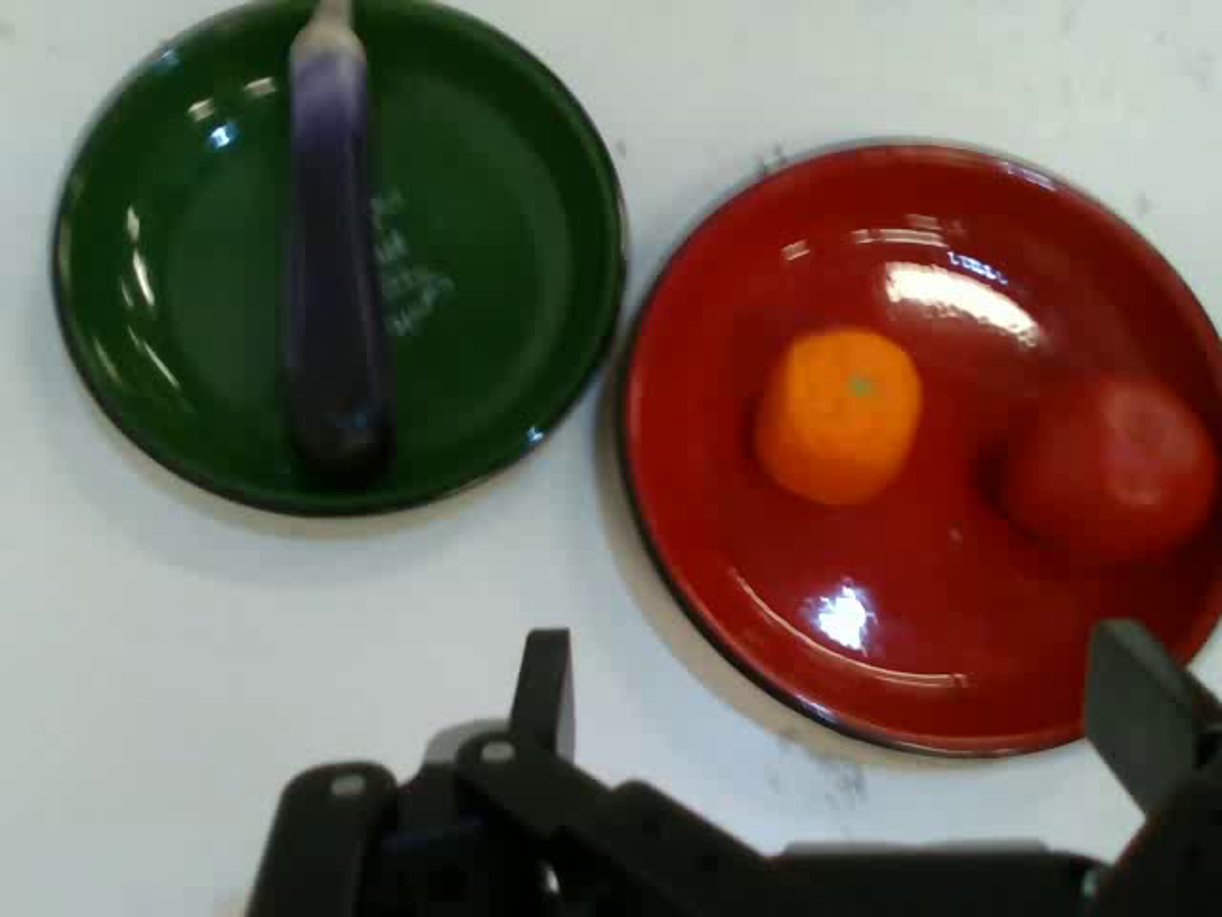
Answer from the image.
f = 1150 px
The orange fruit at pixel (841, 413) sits 42.0 cm from the camera.
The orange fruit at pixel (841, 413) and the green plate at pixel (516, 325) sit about 13.8 cm from each other.
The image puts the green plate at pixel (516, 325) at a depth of 47.1 cm.
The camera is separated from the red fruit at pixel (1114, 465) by 41.9 cm.
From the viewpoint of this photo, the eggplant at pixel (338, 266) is 43.6 cm away.
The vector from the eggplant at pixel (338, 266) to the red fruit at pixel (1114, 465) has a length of 29.4 cm.
